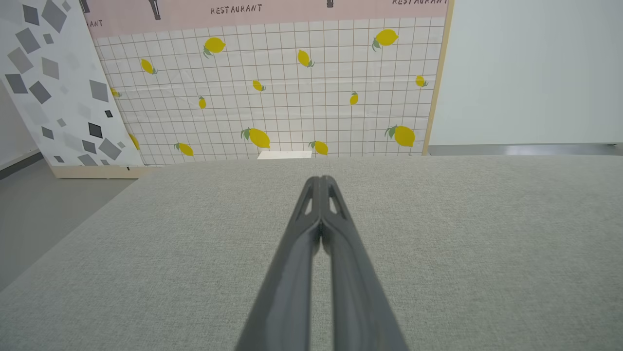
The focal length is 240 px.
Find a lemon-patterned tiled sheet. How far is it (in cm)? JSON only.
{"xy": [236, 90], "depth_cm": 90.1}
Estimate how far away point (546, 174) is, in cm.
37.1
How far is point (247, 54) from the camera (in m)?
0.83
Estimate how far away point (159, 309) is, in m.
0.22
